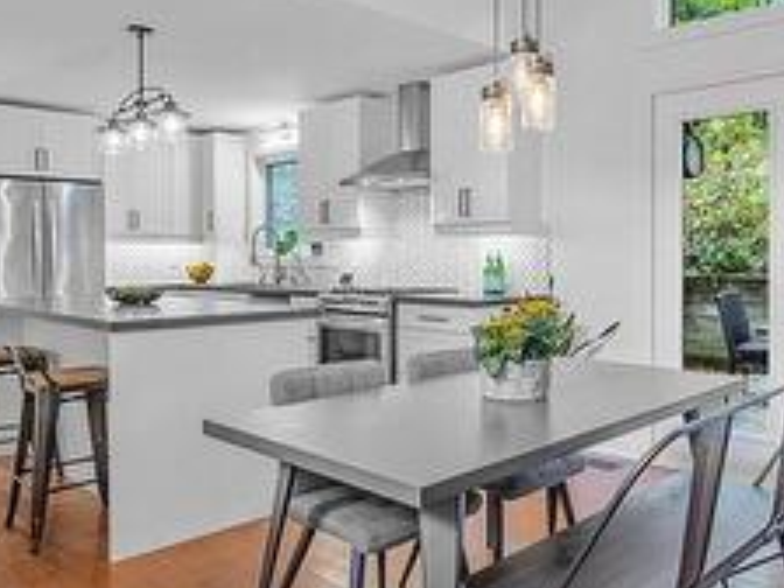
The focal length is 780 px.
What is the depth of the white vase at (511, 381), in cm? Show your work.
Edge pixels: (479, 379), (551, 377)
Physical size ≈ 20.0 cm
Size in pixels = √((551 - 479)² + (379 - 377)²) = 72 px
Depth = focal length · physical size / size in pixels = 780 · 20.0 / 72 = 216.7 cm
